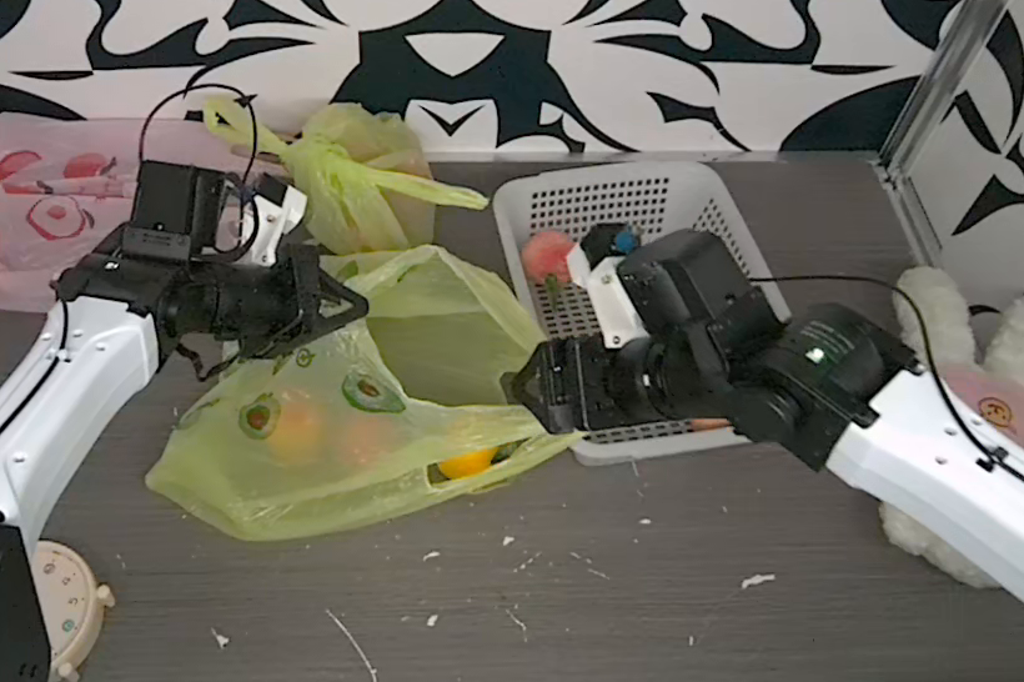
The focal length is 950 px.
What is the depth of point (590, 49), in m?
1.153
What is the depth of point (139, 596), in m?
0.876
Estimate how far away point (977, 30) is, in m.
1.093
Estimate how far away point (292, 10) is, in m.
1.103
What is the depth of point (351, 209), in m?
1.016
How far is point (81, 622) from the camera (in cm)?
82.6
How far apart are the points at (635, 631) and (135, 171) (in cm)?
75.2
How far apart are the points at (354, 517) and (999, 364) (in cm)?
66.2
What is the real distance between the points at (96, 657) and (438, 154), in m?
0.706
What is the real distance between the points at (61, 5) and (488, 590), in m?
0.791
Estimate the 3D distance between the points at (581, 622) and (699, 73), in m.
0.681
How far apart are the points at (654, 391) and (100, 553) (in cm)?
56.4
